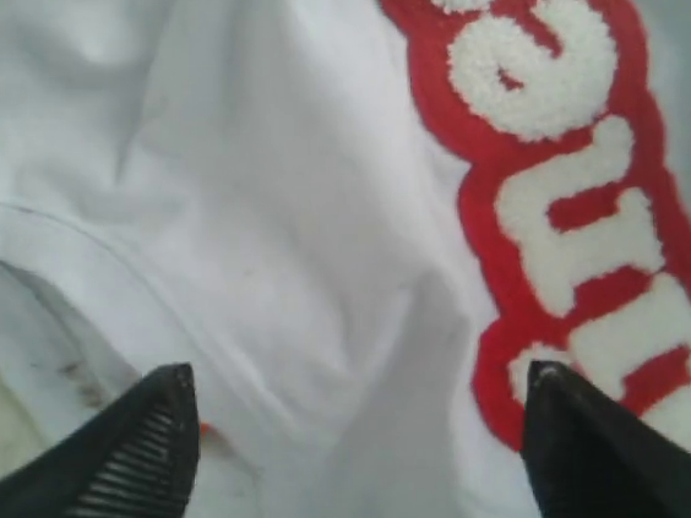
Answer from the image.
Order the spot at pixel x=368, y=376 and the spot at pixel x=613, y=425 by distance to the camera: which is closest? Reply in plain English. The spot at pixel x=613, y=425 is in front.
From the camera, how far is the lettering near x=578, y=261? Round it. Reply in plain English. It's about 0.18 meters away.
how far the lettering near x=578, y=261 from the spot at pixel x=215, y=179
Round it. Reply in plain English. I'd say 0.11 meters.
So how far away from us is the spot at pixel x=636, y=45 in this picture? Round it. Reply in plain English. Its depth is about 0.18 meters.
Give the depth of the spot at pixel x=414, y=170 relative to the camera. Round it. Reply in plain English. Looks like 0.18 meters.
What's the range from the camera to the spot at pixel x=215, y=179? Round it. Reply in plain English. I'd estimate 0.19 meters.
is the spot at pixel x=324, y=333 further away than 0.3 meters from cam no
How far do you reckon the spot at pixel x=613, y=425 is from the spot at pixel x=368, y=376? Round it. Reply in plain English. Roughly 0.09 meters in a straight line.
